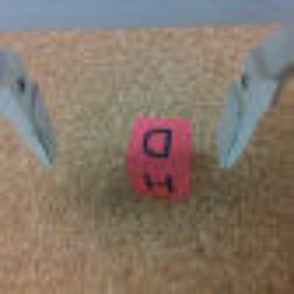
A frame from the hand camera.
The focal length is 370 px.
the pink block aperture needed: 3.4cm
